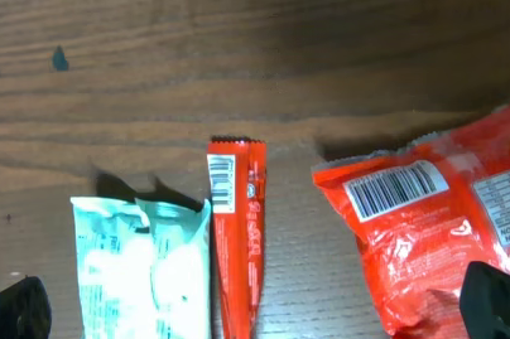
Which half of the frame is the better place to drop a tool that must not touch the pale green packet near 143,238, left or right?

right

If this photo were printed on thin paper and viewed through the back against a light, would the red bar wrapper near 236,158 appear to the left or right of the pale green packet near 143,238?

left

